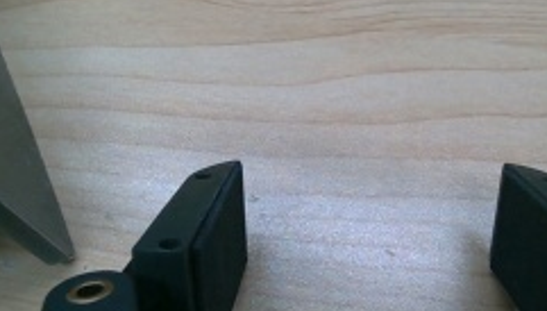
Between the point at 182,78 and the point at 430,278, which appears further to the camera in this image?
the point at 182,78

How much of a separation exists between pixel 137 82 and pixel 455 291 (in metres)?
0.095

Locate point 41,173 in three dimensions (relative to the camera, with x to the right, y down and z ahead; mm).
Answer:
(-52, 4, 118)

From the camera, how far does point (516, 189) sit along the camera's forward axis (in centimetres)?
8.0

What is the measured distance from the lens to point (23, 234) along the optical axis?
0.092 meters

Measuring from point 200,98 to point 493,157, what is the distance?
0.244 feet

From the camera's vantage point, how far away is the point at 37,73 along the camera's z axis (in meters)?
0.140

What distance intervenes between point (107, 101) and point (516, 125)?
0.104m

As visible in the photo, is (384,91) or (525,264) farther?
(384,91)

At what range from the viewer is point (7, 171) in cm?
9.7

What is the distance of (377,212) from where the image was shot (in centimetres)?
10.8

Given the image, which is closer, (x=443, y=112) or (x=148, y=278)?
(x=148, y=278)

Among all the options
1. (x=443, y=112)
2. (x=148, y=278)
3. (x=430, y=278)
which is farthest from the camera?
(x=443, y=112)

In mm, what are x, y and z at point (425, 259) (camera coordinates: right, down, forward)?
(32, 22, 101)

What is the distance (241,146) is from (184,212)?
4.6cm

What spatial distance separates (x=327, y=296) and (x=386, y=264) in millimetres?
14

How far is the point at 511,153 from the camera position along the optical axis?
0.113 meters

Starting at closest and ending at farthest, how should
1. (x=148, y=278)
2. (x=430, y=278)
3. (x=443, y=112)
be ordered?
(x=148, y=278)
(x=430, y=278)
(x=443, y=112)

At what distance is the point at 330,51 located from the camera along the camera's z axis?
0.445 feet

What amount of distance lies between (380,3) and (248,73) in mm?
46

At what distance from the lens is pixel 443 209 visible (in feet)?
0.351

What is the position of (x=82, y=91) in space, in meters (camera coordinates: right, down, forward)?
(-0.049, -0.016, 0.135)

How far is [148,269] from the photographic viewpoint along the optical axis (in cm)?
6.7
